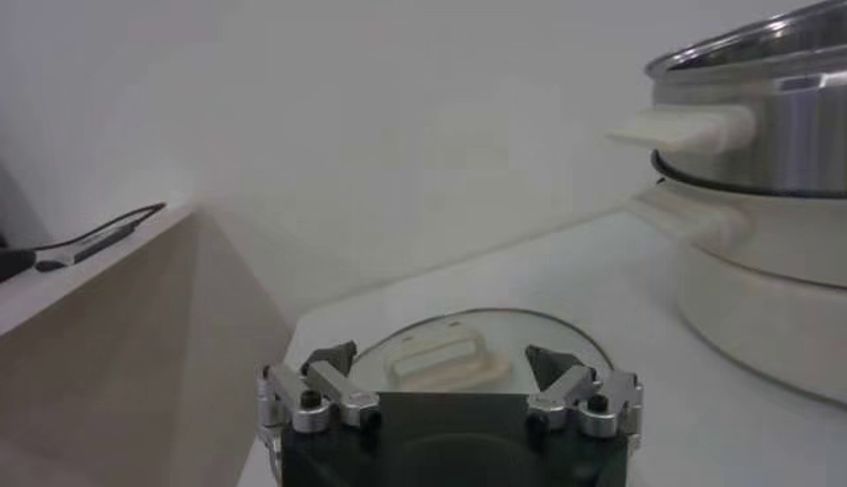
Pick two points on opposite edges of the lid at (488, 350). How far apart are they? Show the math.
Actual size: about 23.9 cm
Opposite edges: (367, 350), (601, 350)
Size in the image = 601 - 367 = 234 px
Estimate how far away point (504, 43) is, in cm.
54.0
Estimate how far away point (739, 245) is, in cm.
27.2
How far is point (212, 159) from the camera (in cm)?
55.5
